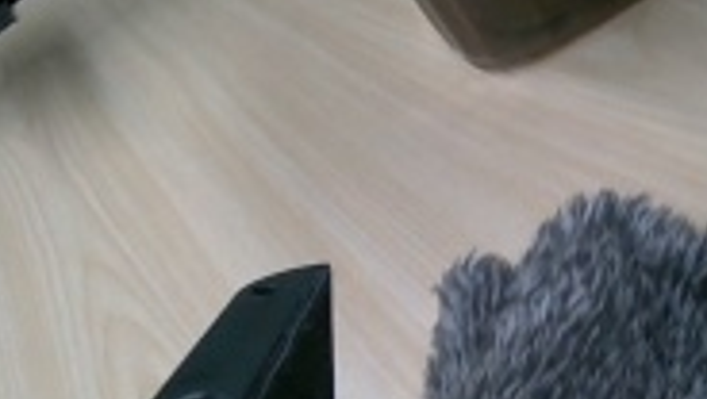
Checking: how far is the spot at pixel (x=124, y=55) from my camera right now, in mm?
approx. 439 mm
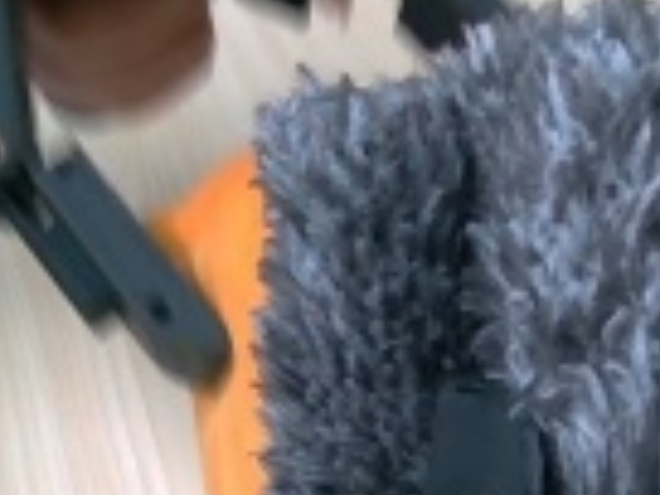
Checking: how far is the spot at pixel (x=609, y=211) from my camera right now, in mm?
approx. 78 mm
